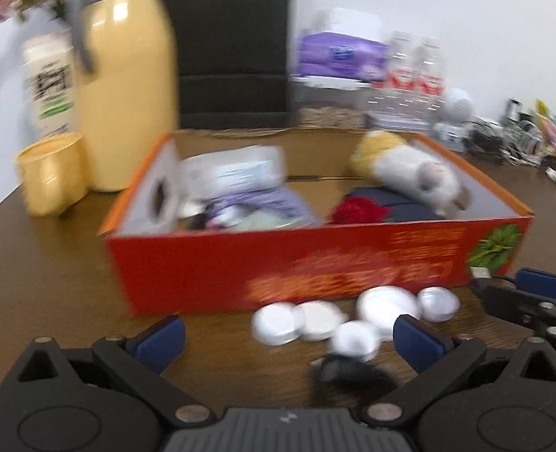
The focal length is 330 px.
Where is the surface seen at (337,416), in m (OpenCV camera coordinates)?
(0.012, 0.038, 0.057)

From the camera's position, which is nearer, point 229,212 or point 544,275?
point 544,275

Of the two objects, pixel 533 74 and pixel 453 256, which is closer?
pixel 453 256

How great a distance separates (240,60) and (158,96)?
0.16m

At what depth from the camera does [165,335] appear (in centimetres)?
11.8

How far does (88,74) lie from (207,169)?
0.679 ft

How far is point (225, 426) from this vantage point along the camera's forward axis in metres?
0.05

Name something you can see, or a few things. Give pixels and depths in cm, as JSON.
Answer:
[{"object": "white-and-yellow plush toy", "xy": [415, 172], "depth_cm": 28.6}, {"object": "orange cardboard box", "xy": [292, 260], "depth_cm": 20.0}]

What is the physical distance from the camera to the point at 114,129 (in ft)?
1.15

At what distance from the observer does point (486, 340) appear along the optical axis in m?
0.20

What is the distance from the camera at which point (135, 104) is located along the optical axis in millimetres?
349

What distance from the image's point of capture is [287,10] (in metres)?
0.41

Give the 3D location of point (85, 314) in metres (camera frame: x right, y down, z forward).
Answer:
(-0.148, 0.066, 0.215)

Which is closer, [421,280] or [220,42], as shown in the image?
[421,280]

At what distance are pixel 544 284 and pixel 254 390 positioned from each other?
0.621 ft

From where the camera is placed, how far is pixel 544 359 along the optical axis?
6.5cm

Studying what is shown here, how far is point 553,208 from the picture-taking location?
1.312ft
